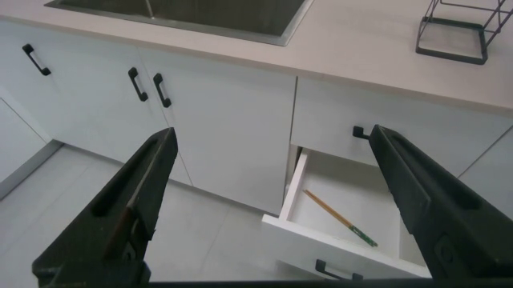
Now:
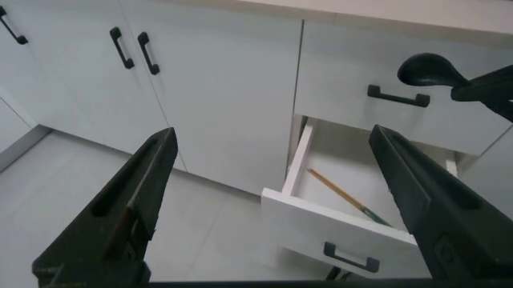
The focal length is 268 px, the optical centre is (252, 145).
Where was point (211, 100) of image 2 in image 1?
[216, 129]
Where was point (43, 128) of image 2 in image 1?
[56, 142]
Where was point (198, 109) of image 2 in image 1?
[205, 136]
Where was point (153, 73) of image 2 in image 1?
[165, 105]
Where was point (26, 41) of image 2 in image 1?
[49, 72]
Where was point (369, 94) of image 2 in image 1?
[354, 134]
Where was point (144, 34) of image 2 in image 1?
[159, 74]
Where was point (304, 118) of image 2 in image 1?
[299, 148]
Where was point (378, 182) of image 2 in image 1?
[366, 202]
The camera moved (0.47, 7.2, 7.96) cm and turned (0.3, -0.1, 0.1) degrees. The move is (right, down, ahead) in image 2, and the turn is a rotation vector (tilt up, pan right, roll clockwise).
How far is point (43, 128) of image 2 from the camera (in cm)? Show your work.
In image 1: (56, 142)
Lens distortion: small
Without the rotation = (56, 142) rotated by (-0.3, 0.1, -0.1) degrees = (57, 144)
Shift in y = 144 - 128 = 16 px
Pixels from centre = 144 - 145 = -1 px
Depth = (focal length · move down - pixels from centre · move ahead) / shift = (268 · 7.2 - (-1) · 7.96) / 16 = (1929.6 - (-7.96)) / 16 = 1937.56 / 16 = 121.1 cm
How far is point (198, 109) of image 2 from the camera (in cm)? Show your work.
In image 1: (205, 136)
Lens distortion: small
Without the rotation = (205, 136) rotated by (-0.3, 0.1, -0.1) degrees = (205, 137)
Shift in y = 137 - 109 = 28 px
Pixels from centre = 137 - 145 = -8 px
Depth = (focal length · move down - pixels from centre · move ahead) / shift = (268 · 7.2 - (-8) · 7.96) / 28 = (1929.6 - (-63.68)) / 28 = 1993.28 / 28 = 71.2 cm
